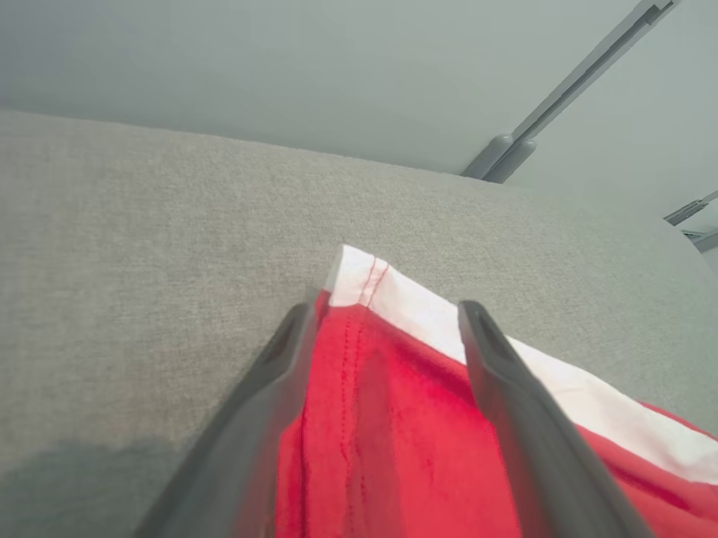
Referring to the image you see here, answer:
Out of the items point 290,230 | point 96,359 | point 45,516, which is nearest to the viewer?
point 45,516

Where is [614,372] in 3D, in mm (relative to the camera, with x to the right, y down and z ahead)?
(164, 66, 216)

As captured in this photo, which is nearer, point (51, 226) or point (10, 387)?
point (10, 387)

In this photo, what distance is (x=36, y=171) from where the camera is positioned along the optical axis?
0.415ft

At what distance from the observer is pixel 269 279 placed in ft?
0.466

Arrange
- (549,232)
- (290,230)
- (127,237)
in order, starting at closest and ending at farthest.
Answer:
(127,237) < (290,230) < (549,232)

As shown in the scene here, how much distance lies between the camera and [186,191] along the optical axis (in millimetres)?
148

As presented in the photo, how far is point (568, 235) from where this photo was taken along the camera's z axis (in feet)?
0.970

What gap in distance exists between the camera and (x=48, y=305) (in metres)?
0.107

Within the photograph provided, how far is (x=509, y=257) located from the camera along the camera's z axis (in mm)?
231

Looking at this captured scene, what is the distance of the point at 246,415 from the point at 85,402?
59mm

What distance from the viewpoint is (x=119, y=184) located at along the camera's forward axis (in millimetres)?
137

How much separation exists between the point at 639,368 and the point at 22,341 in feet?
1.031

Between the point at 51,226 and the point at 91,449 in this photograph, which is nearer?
the point at 91,449

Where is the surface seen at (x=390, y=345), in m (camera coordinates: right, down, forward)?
(0.013, 0.031, 0.146)

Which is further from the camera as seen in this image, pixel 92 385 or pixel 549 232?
pixel 549 232

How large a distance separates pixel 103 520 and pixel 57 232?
0.274ft

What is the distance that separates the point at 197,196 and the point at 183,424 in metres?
0.085

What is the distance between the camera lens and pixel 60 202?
0.124 m

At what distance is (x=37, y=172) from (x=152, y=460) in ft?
0.328

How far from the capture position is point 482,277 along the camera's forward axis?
0.674 feet

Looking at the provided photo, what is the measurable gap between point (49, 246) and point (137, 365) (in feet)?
0.148

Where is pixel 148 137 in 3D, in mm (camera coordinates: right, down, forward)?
(-84, -52, 156)
